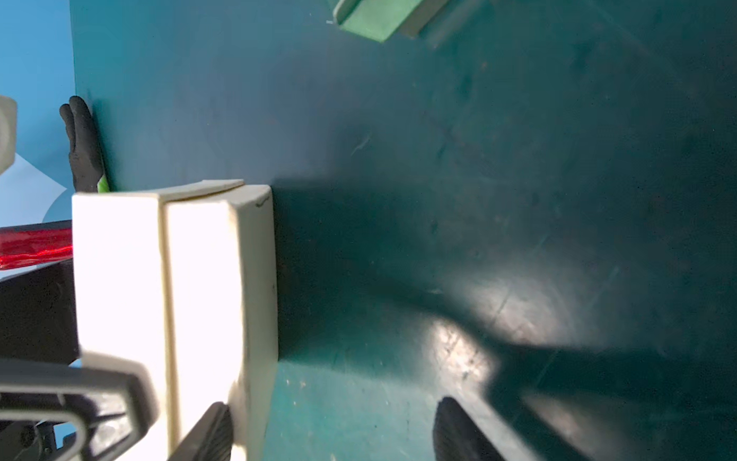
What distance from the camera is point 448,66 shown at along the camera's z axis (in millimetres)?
102

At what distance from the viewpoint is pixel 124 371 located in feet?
0.28

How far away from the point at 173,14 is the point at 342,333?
21.4 centimetres

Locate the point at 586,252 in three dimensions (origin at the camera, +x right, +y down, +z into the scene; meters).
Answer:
(0.047, 0.004, 0.086)

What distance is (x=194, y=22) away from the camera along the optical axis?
0.20 meters

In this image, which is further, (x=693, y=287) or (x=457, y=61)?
(x=457, y=61)

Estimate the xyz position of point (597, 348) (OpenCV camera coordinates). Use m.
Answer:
(0.050, 0.024, 0.087)

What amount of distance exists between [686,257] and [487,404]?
56 mm

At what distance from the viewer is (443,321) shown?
111 millimetres

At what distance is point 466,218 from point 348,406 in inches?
3.34

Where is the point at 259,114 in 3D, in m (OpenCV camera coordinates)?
(-0.051, -0.051, 0.161)

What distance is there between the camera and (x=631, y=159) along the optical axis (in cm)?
8.0

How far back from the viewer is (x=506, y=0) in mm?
91

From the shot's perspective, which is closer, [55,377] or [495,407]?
[55,377]

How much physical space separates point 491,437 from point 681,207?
69 mm

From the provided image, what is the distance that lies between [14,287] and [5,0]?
493mm

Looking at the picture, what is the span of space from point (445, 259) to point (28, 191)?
25.02 inches

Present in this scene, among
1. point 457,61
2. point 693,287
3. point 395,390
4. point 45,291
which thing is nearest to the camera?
point 693,287

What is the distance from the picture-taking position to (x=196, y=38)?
0.636 feet

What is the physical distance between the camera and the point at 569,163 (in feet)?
0.28

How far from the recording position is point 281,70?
14.8 cm

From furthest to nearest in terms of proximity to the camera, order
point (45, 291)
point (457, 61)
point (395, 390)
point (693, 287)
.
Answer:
point (45, 291), point (395, 390), point (457, 61), point (693, 287)

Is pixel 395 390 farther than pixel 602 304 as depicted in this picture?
Yes
